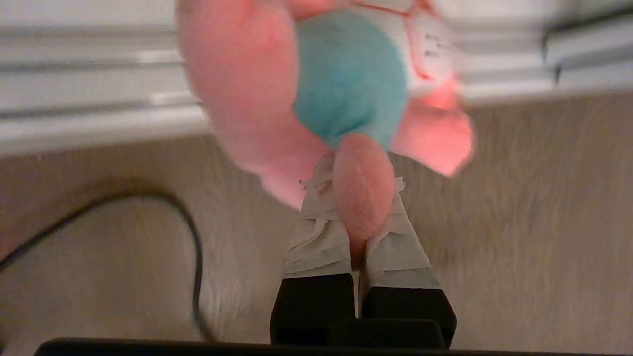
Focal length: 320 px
Measured from the camera, the closer of pixel (99, 127) and pixel (145, 141) is pixel (99, 127).
The distance from the camera to pixel (42, 124) is 13 in.
Pixel (494, 335) sits 27 in from the camera.
Pixel (511, 83) has a depth from the camera of 21 in.
